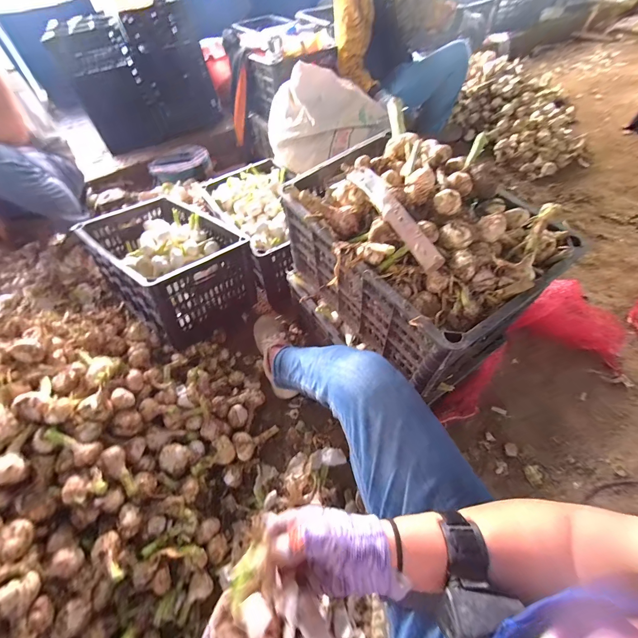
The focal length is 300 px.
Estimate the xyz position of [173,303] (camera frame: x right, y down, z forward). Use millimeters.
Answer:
(-360, -38, 740)

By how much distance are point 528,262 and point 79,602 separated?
34.94 inches

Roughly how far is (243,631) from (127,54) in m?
1.860

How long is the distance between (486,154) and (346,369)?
1.372 m

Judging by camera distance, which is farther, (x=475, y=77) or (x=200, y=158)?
(x=475, y=77)

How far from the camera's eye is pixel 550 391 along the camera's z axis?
77.8cm

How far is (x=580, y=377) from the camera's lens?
79.4 cm

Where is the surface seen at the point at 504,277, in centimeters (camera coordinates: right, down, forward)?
(25.8, -5.8, 43.5)

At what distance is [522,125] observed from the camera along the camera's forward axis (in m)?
1.334

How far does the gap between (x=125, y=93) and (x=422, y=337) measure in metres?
1.675

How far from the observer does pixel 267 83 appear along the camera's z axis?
1107mm

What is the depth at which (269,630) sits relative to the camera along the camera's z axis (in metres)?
0.252

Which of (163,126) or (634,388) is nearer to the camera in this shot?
(634,388)

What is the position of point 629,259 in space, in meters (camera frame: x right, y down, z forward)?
(1.022, -0.195, 1.037)

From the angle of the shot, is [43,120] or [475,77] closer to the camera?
[43,120]

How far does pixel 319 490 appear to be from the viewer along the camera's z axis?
0.652 metres

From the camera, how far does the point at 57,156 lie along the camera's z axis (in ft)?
3.228

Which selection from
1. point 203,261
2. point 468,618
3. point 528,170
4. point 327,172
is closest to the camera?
point 468,618

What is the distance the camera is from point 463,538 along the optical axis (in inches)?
11.05

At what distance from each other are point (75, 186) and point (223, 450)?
1.080 metres

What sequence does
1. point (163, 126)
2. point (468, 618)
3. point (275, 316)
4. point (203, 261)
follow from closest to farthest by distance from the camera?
point (468, 618), point (203, 261), point (275, 316), point (163, 126)

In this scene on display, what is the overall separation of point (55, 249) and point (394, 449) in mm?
1425

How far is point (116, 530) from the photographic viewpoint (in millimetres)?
536
